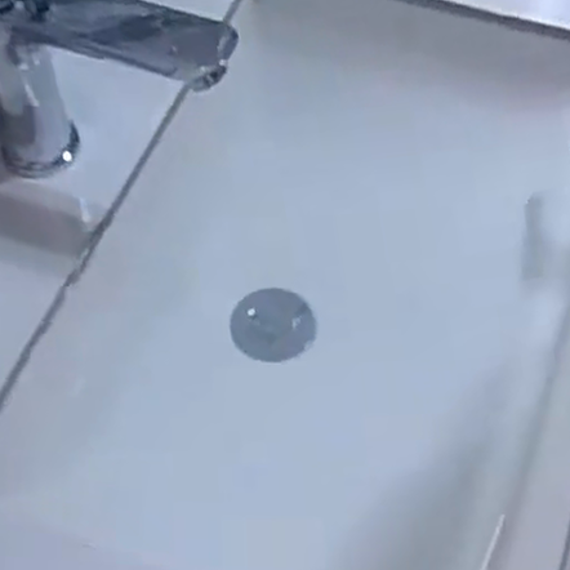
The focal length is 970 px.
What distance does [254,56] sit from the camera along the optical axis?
2.300ft

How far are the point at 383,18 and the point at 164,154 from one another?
0.183 meters

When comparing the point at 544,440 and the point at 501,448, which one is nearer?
the point at 544,440

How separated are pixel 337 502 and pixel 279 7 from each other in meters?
0.349

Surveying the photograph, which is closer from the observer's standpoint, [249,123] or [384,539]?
[384,539]

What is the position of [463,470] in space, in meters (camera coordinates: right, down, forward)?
(0.123, 0.127, 0.661)

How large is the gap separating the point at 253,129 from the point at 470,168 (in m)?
0.160

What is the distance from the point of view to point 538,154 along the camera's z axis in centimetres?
68.5

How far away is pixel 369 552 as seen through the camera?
2.075 feet

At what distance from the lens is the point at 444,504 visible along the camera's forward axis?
65.0 centimetres

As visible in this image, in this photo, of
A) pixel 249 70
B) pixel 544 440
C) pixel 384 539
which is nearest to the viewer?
pixel 544 440

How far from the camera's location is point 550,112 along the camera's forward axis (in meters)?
0.680

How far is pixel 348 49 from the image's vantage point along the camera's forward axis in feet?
2.312

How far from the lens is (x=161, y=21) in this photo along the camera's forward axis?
0.501 meters

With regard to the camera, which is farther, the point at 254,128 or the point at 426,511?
the point at 254,128

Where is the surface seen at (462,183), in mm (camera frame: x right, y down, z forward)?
(129, -73, 706)

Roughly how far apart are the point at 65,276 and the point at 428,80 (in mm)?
305

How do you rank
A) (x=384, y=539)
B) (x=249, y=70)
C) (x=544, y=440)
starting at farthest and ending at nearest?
1. (x=249, y=70)
2. (x=384, y=539)
3. (x=544, y=440)

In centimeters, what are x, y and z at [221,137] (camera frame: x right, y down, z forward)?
(-4.6, -10.7, 70.6)

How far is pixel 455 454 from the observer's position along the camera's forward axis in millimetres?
667

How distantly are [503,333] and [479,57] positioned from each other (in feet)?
0.645

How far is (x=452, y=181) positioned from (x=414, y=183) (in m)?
0.027

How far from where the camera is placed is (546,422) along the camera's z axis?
0.579 metres
